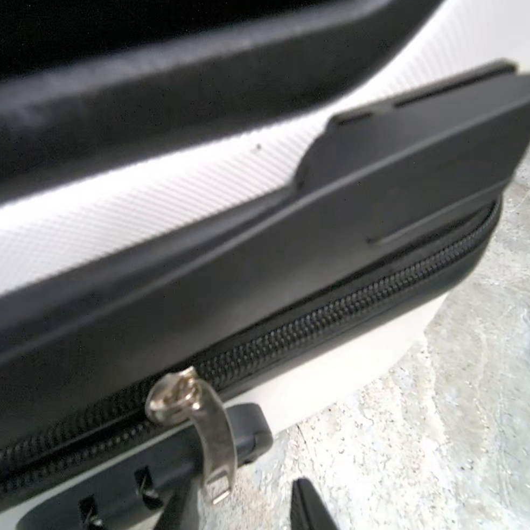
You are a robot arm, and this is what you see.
Q1. right shift needed to reach the black lock block @ (147, 489)? True or false?
A1. False

